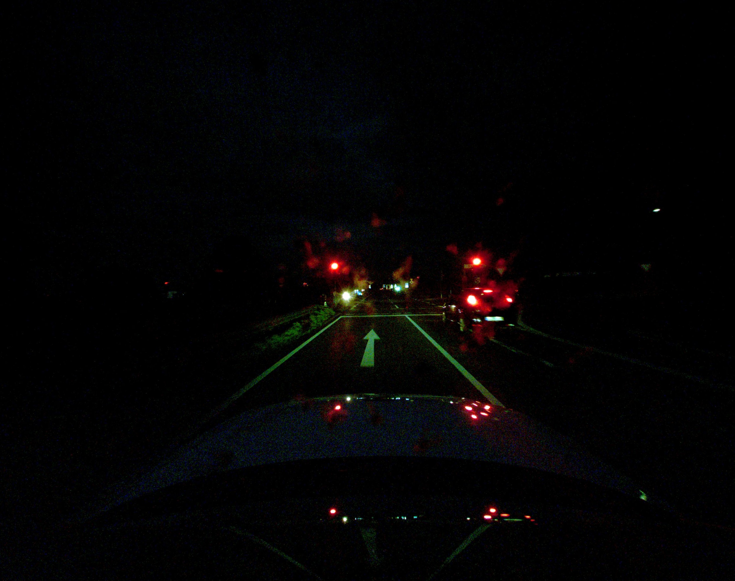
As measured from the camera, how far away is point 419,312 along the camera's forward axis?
16464 mm

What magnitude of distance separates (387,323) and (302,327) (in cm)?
388

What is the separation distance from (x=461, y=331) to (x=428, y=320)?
3632 mm

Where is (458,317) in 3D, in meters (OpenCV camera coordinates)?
(2.90, 0.97, 9.35)

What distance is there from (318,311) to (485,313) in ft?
23.8

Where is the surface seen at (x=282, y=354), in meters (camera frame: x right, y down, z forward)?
(-2.10, 1.50, 6.38)

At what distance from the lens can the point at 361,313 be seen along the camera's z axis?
670 inches

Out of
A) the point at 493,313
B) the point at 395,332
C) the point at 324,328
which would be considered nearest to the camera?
the point at 493,313

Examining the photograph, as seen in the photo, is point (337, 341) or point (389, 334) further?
point (389, 334)

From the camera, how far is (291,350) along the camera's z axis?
663 cm

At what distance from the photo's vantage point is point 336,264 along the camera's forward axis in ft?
68.9

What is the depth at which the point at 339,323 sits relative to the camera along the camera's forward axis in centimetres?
1203

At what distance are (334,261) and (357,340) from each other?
13995 millimetres

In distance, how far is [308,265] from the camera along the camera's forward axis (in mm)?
46589

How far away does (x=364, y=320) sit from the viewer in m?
12.7

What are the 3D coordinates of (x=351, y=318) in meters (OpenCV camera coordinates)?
(-1.09, 1.49, 13.98)

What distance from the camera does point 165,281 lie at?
72.0 ft

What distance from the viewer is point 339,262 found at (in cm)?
2138

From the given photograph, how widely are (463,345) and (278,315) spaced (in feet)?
17.8

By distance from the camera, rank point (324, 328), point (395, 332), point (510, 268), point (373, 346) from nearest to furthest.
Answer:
point (373, 346), point (395, 332), point (324, 328), point (510, 268)

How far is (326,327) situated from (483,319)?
5.78m

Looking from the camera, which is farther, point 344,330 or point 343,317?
point 343,317

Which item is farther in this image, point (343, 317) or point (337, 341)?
point (343, 317)
